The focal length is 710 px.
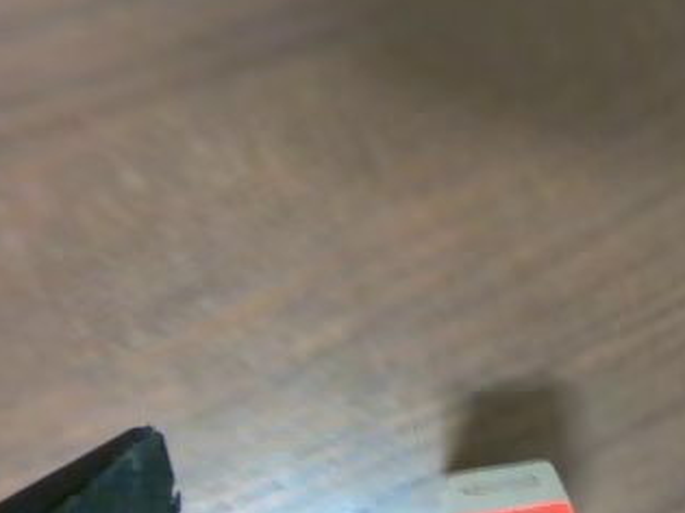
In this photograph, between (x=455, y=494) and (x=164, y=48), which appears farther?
(x=164, y=48)

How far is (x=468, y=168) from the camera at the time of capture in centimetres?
18.7

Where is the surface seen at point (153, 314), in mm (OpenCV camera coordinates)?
(-49, 15, 200)

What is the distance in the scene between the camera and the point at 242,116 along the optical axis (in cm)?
19.5

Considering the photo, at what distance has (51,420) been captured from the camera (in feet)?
0.67

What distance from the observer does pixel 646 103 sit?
0.18m

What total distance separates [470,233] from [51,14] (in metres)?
0.13

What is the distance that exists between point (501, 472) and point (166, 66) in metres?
0.14

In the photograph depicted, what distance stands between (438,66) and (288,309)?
77 millimetres

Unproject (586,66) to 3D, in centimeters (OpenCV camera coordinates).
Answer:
(6.6, -5.2, 18.2)

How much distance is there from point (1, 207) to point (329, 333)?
93mm

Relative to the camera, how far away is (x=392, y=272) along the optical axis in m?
0.19

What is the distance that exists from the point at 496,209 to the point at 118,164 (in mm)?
101

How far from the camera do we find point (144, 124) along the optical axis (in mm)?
198

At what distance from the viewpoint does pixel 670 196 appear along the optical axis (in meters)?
0.18

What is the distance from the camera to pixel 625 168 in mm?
181

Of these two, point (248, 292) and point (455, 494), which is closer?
point (455, 494)

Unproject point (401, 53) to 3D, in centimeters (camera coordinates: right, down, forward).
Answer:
(1.6, -5.5, 18.9)

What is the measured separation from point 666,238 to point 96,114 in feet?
0.51

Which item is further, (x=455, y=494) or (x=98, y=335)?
(x=98, y=335)

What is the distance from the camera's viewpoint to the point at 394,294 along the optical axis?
19.1cm
